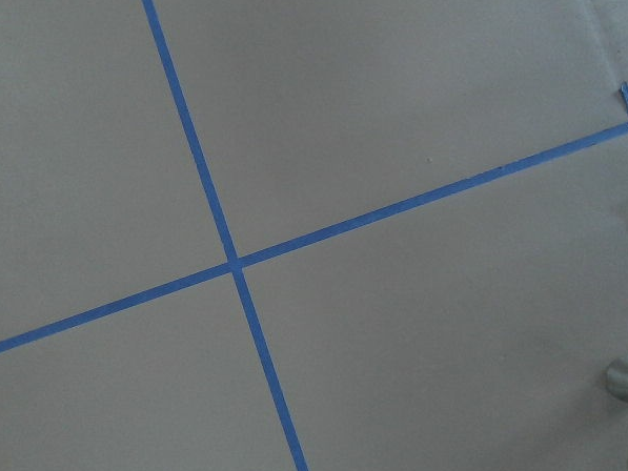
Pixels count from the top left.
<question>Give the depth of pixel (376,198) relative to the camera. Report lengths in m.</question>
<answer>Approx. 0.465 metres</answer>
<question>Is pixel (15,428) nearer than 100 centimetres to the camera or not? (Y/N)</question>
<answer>Y</answer>
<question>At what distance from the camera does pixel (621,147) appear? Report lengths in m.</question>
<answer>Approx. 0.458 metres</answer>
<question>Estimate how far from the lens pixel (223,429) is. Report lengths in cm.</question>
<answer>Approx. 45.5 centimetres</answer>
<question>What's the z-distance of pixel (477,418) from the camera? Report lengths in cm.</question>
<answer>Approx. 44.6 centimetres</answer>
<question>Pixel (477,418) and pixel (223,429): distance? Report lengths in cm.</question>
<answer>Approx. 23.3 centimetres</answer>
